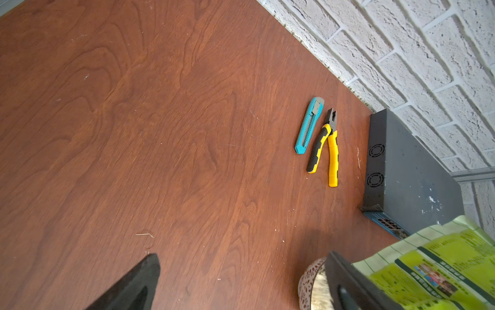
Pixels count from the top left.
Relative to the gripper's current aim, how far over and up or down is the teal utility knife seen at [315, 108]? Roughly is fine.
Right: 6 in; up: 0 in
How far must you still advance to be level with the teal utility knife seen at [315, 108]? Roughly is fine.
13 in
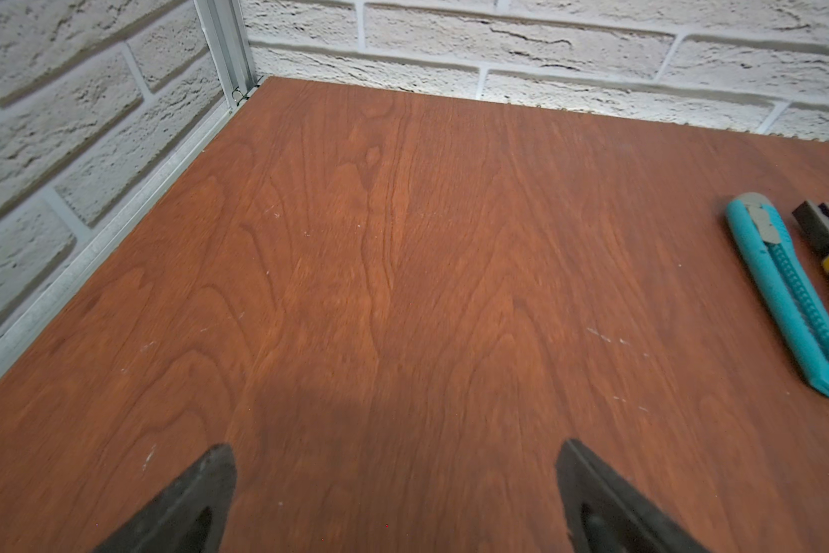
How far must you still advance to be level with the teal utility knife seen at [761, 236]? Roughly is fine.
6 in
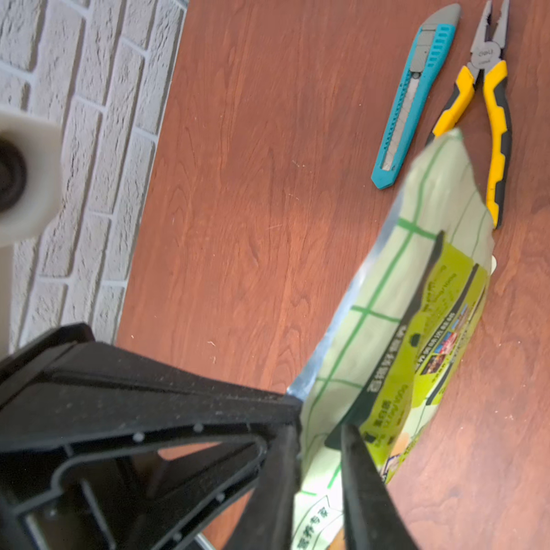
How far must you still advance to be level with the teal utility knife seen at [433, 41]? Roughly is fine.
11 in
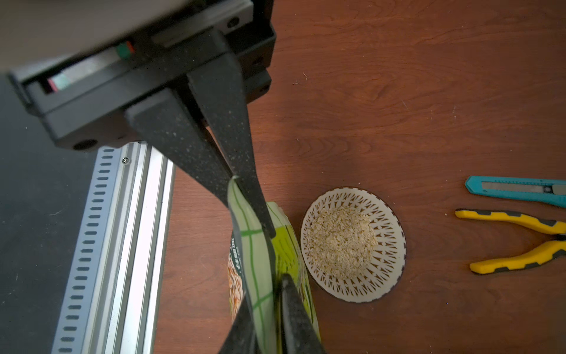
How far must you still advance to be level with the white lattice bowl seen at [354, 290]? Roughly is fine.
3 in
